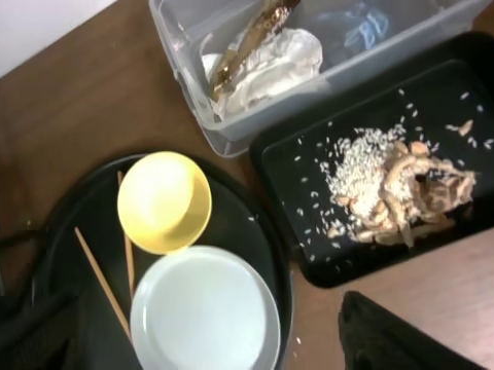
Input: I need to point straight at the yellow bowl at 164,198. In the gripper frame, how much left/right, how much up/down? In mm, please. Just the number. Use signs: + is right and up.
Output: -60, -129
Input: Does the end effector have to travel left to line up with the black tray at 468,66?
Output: Nope.
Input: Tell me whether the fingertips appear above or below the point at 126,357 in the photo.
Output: Above.
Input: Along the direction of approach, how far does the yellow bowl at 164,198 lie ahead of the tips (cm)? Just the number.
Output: 31.9
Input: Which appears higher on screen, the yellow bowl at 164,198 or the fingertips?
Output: The yellow bowl at 164,198.
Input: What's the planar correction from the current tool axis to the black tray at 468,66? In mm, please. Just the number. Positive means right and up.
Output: 288, 38
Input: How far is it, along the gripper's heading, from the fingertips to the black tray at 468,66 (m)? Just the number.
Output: 0.320
